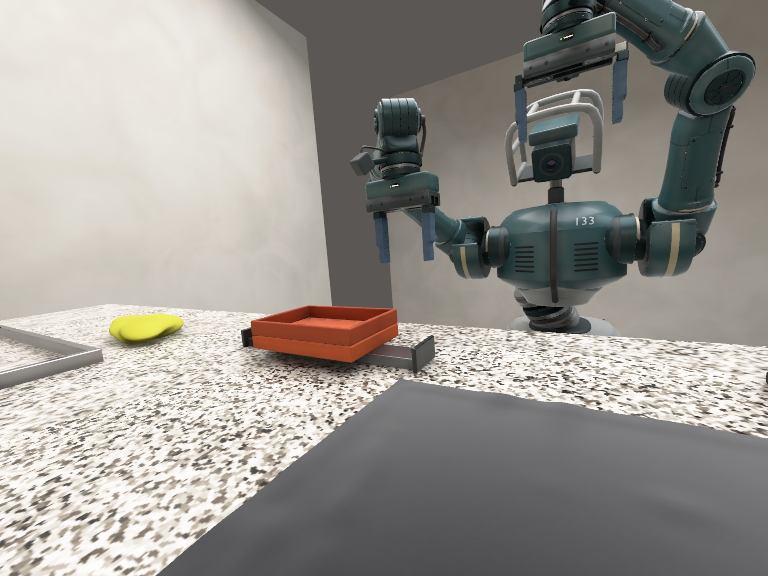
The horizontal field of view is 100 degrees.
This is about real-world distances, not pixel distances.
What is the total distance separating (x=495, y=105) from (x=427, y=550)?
11.606 feet

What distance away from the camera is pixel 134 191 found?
1.484 metres

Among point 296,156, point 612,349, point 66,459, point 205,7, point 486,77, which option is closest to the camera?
point 66,459

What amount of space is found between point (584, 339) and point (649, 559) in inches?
11.52

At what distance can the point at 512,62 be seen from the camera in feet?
9.450

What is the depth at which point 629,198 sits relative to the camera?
2607 mm

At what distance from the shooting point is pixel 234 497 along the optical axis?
0.171 metres

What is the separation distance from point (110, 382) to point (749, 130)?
3585 millimetres

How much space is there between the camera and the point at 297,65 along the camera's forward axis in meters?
2.349

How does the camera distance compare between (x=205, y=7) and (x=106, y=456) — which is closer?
(x=106, y=456)

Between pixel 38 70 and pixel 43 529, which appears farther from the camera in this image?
pixel 38 70

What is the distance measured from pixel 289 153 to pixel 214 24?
0.762 meters

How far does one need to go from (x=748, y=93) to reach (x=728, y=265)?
1174mm

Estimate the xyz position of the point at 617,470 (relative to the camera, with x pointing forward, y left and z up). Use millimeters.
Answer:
(168, -122, -95)

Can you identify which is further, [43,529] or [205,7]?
[205,7]

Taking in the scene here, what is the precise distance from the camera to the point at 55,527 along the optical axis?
0.160 metres

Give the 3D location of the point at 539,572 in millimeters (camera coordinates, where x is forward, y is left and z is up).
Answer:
(120, -58, -106)

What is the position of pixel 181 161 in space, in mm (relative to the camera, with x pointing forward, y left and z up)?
(1661, 1041, 650)

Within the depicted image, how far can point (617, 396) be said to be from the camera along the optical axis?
0.802 ft

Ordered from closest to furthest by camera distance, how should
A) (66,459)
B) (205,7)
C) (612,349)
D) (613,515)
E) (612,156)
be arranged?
(613,515), (66,459), (612,349), (205,7), (612,156)

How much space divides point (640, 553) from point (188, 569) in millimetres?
179

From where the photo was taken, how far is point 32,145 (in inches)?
47.47

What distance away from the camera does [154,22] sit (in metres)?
1.553
